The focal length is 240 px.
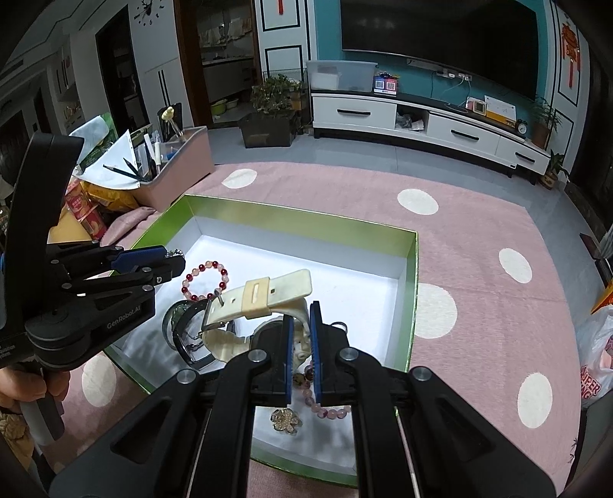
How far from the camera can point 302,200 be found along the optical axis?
1.207 ft

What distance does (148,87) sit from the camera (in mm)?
1852

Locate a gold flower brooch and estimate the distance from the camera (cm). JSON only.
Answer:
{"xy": [286, 420], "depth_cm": 14.8}

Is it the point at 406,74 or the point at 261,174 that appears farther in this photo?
the point at 406,74

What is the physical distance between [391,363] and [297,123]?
1.845 meters

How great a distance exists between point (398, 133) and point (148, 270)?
174.8 centimetres

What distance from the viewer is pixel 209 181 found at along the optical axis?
17.07 inches

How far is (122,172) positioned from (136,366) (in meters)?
0.318

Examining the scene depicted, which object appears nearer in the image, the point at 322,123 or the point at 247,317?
the point at 247,317

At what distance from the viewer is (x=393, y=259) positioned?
0.750ft

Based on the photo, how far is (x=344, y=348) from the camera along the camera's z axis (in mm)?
80

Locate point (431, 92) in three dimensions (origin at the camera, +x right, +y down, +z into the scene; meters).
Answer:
(1.014, -1.236, 1.352)

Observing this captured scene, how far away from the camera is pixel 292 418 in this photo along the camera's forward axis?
150 mm

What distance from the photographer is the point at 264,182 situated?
1.349 ft

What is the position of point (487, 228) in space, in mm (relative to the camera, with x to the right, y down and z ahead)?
(303, -34, 300)

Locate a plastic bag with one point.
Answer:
(598, 364)

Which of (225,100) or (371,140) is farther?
(225,100)

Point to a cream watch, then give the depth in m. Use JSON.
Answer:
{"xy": [276, 289], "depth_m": 0.111}

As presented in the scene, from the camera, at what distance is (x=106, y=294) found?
0.303ft

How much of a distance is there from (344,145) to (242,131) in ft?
2.514

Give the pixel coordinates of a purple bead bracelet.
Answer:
(330, 412)
